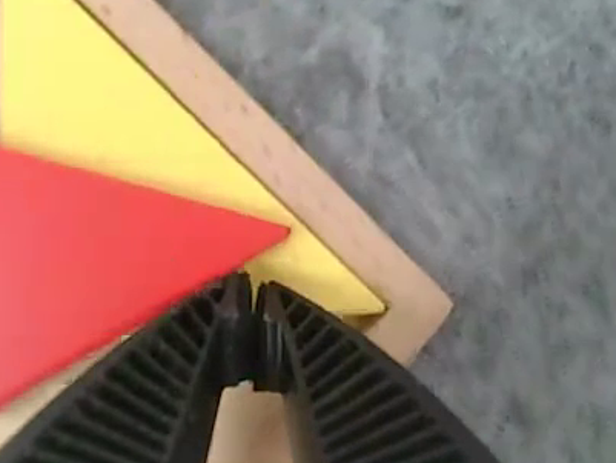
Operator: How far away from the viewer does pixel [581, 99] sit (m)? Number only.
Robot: 0.17
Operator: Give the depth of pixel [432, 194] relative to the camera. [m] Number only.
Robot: 0.16
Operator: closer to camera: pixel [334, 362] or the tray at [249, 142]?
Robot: pixel [334, 362]
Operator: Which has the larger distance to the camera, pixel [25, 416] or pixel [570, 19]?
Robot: pixel [570, 19]
